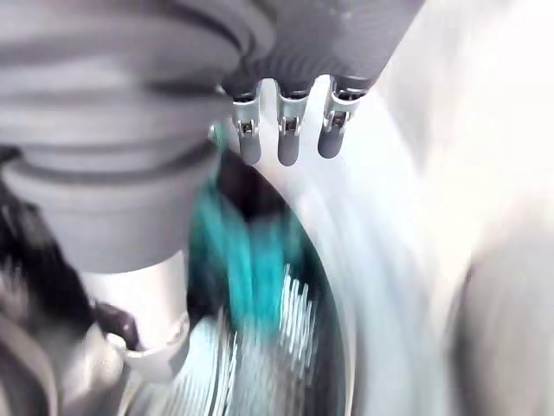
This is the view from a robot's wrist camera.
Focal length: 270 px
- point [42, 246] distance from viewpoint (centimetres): 12.5
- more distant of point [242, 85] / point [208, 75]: point [242, 85]
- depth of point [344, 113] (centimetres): 14.3
